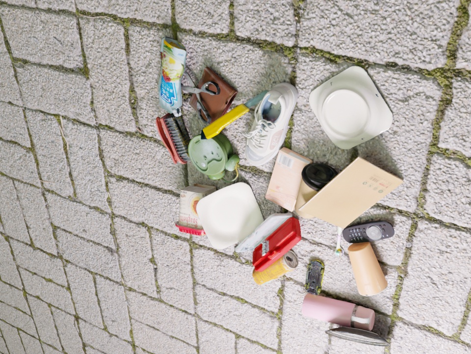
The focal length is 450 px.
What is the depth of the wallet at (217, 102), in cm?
114.6
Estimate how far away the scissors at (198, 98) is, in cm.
114.0
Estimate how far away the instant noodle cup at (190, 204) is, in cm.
129.2
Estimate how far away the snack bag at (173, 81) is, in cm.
116.1
